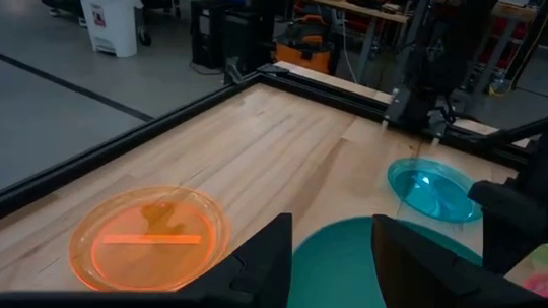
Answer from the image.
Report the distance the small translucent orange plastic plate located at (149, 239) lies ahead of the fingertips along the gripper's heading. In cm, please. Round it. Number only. 22
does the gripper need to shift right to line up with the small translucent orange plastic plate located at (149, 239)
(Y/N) N
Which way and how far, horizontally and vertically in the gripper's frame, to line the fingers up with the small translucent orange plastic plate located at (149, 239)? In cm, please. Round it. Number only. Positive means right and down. (-19, 14)
